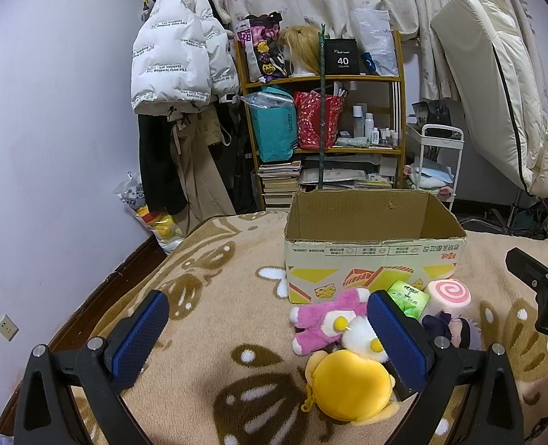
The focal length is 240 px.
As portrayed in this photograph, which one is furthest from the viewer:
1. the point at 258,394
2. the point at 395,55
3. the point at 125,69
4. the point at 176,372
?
the point at 125,69

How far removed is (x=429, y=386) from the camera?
4.4 cm

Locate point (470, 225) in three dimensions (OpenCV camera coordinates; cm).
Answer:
(110.1, 1.7, 97.7)

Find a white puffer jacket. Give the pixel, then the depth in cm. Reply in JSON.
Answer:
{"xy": [174, 54], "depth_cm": 58.2}

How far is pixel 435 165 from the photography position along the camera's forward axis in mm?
863

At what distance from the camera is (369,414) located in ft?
0.49

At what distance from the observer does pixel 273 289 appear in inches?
13.81

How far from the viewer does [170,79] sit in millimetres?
592

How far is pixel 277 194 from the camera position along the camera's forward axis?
1124 millimetres

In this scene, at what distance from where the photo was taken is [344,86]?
992 millimetres

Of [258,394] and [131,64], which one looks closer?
[258,394]

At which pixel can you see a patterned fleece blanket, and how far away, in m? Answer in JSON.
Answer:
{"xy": [210, 318], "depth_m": 0.313}

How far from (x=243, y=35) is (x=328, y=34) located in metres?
0.38

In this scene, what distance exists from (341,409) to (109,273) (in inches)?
47.31

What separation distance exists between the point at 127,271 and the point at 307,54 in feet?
4.42

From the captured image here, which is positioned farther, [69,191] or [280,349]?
[69,191]

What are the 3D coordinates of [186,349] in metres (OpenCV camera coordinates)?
(-0.117, 0.171, 0.268)

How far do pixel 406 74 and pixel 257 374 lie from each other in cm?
135.6

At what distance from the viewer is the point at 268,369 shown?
0.24 metres
